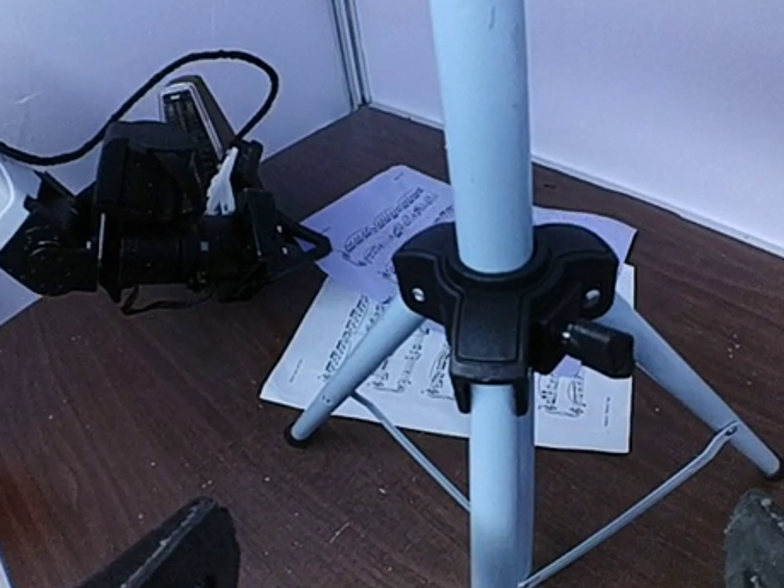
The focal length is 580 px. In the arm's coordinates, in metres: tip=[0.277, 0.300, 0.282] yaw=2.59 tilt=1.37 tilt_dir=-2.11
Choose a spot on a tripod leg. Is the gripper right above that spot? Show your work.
Tripod leg: at (383, 342)
Going straight down, the gripper lands: below the picture
Offset right in the picture ≈ -0.039 m
Offset up in the picture ≈ 0.107 m
Picture right, in the arm's axes = (cos(yaw), sin(yaw)) = (cos(2.59), sin(2.59)) = (-0.852, 0.524)
Picture up, in the arm's axes = (-sin(yaw), cos(yaw)) = (-0.524, -0.852)
Move = offset right · picture right + offset up · picture up = -0.039 · (-0.852, 0.524) + 0.107 · (-0.524, -0.852) = (-0.023, -0.112) m
New position = tip + move = (0.277, 0.300) + (-0.023, -0.112) = (0.254, 0.188) m
Length of the move = √((-0.023)² + (-0.112)²) = 0.114 m
Lined up (within 0.02 m)? 0.114 ≥ 0.02, so no
